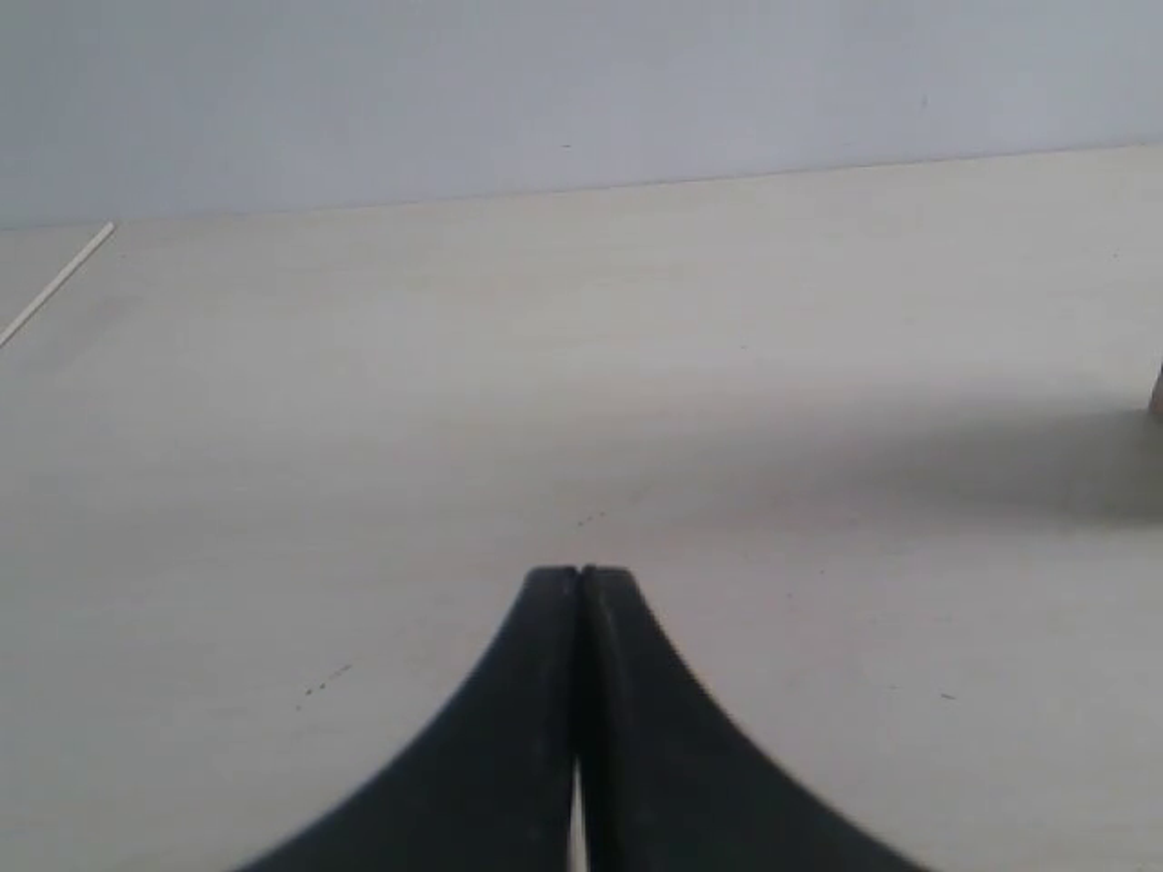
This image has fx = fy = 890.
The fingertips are 0.172 m off the tabletop.
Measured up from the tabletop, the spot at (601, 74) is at 0.081 m.
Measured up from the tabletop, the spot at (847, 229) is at 0.000 m.
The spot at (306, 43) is 0.120 m above the tabletop.
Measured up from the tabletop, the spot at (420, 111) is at 0.068 m.
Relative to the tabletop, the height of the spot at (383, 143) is 0.047 m.
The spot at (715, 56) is 0.085 m above the tabletop.
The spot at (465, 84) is 0.084 m above the tabletop.
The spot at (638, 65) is 0.085 m above the tabletop.
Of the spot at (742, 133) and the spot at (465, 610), the spot at (742, 133) is higher.
